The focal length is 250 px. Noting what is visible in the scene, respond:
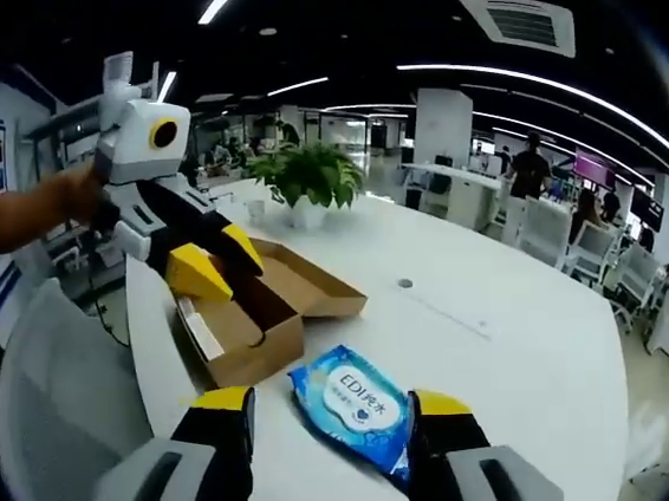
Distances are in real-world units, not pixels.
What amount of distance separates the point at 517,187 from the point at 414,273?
7.713 feet

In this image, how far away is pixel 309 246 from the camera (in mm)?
762

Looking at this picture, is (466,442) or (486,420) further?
(486,420)

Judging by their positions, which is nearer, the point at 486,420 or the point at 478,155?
the point at 486,420

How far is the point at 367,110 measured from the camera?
18.919 ft

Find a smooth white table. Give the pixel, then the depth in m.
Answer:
[507, 359], 0.357 m

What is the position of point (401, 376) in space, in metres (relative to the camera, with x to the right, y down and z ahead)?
(0.106, 0.195, 0.347)

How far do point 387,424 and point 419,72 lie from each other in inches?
225.03

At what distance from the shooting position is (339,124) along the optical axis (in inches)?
236.96

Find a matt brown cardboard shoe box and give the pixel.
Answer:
(249,314)

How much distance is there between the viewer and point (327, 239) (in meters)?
0.809

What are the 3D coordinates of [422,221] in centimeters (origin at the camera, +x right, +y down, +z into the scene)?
(37.7, -12.9, 102.5)

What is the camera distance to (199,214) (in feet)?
0.592

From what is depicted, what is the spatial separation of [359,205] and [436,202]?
3.646 m

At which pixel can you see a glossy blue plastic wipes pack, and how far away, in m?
(357, 412), 0.259 m

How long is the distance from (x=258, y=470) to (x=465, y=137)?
615.8 cm

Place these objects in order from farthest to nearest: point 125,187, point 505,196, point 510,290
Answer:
point 505,196, point 510,290, point 125,187

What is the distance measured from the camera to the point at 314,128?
20.070ft

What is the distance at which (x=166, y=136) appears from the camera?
0.144m

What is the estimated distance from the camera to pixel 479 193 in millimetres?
2687
